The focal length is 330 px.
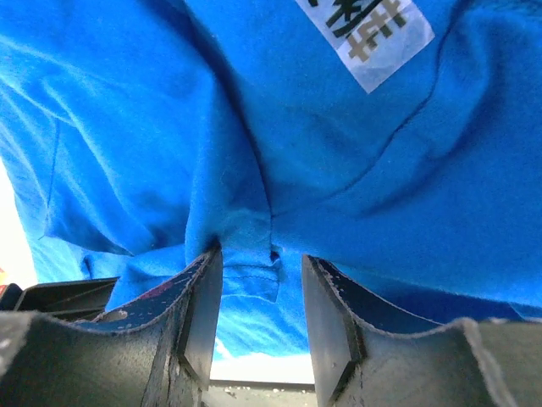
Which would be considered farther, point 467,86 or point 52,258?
point 52,258

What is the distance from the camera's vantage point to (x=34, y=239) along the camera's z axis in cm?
34.0

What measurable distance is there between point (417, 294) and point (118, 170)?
127mm

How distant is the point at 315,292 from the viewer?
10.5 cm

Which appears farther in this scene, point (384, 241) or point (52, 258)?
point (52, 258)

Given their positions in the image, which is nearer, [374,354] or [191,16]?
[374,354]

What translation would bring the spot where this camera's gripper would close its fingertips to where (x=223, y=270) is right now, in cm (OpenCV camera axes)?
(-2.0, 1.3, 2.0)

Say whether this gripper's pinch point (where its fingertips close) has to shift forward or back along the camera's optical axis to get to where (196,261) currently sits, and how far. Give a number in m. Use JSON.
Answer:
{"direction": "back", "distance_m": 0.031}

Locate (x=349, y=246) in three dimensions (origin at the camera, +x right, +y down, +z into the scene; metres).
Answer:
(0.023, 0.012, 0.099)

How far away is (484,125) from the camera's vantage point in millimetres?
63

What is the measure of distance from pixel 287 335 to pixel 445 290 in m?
0.132

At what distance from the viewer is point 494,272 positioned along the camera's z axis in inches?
2.66

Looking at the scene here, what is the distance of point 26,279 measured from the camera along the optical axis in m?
0.550

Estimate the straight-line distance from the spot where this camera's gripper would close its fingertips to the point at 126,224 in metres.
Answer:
0.080

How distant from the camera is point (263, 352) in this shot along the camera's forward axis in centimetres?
23.0

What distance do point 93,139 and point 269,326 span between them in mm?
140

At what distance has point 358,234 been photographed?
0.097 meters

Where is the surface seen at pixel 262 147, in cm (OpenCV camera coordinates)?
(-0.3, -1.9, 10.5)

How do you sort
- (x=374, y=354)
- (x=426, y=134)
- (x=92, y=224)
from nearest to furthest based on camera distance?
1. (x=374, y=354)
2. (x=426, y=134)
3. (x=92, y=224)

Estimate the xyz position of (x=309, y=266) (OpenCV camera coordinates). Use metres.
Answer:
(0.014, 0.021, 0.118)

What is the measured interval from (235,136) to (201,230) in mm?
40

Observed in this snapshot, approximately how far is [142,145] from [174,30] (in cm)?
5.3

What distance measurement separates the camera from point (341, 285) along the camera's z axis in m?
0.097

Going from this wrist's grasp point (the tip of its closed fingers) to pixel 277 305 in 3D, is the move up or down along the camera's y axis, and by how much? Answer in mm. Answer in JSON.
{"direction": "down", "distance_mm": 34}

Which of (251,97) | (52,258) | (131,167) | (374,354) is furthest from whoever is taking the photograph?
(52,258)

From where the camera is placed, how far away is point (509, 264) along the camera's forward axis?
65 mm

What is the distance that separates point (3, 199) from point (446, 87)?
0.396m
